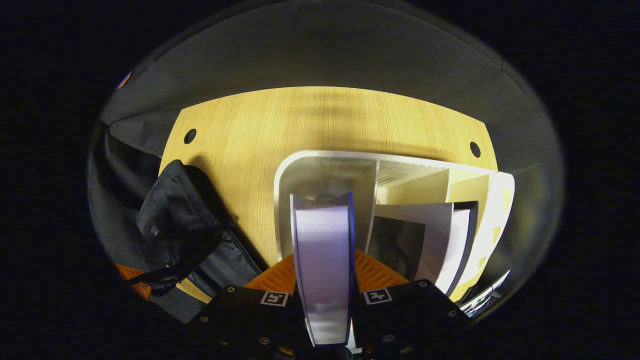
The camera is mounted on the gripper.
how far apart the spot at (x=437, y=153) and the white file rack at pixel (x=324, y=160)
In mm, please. around 330 mm
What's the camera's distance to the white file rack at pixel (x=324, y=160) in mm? around 144 mm
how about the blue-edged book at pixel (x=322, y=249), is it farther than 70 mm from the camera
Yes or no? yes
